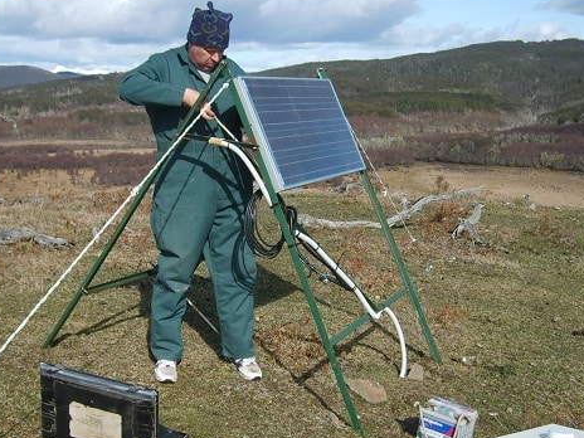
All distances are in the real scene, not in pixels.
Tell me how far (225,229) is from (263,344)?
128 cm

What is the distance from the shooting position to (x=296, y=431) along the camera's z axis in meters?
4.48

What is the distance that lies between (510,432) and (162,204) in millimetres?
2772

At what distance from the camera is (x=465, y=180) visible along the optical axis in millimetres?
21806

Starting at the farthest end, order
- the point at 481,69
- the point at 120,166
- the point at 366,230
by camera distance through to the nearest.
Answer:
the point at 481,69, the point at 120,166, the point at 366,230

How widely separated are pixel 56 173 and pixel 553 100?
150ft

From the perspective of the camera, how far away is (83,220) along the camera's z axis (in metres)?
10.0

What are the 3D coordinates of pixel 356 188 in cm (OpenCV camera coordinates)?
(134, -64, 1493)

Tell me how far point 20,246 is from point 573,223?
9047mm

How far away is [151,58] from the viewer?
4.75 metres

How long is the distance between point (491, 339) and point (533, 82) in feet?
222

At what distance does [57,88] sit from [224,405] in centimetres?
7319

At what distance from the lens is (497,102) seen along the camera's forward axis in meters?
52.7

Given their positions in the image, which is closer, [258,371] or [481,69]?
[258,371]

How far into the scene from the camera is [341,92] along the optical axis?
60922 millimetres

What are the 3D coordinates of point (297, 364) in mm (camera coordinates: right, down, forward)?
(41, 1099, 5440)

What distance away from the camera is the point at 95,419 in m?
3.72

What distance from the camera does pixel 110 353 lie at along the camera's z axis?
540 cm

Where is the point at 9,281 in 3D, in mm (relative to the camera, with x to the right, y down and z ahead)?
(-2784, 614, 6972)

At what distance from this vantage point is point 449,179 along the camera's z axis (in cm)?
2220

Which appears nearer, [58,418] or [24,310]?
[58,418]

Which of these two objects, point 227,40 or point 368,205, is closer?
point 227,40

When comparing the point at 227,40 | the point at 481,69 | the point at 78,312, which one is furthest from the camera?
the point at 481,69
